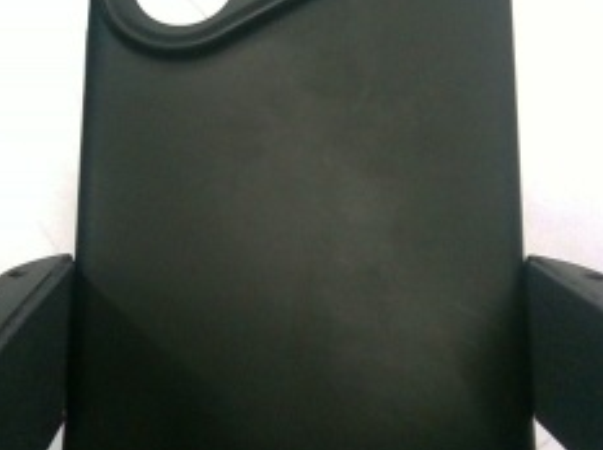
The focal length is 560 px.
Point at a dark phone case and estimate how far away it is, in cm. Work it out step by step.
Location: (298, 435)
Edges: (78, 261), (518, 261)
Apparent span = 518 - 78 = 440 px
Physical span ≈ 6.5 cm
Distance = focal length · physical span / apparent span = 560 · 6.5 / 440 = 8.3 cm
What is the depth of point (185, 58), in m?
0.085
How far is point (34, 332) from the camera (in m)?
0.072
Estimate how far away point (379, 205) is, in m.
0.083
